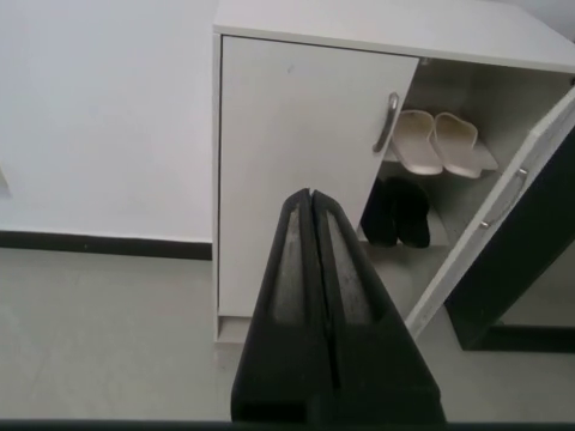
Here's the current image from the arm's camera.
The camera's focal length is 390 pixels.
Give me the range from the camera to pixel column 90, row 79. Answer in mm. About 550 mm.
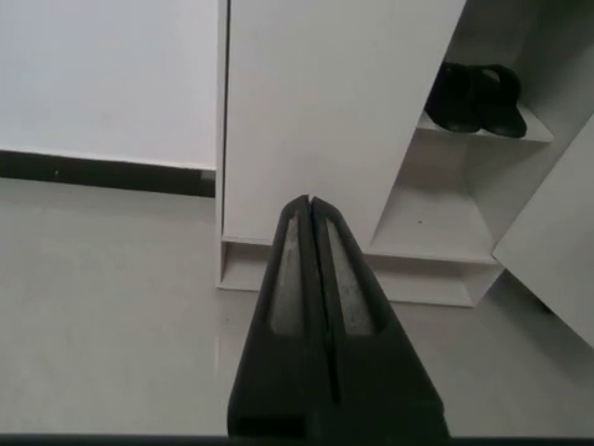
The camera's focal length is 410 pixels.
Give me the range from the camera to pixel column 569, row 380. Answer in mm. About 526 mm.
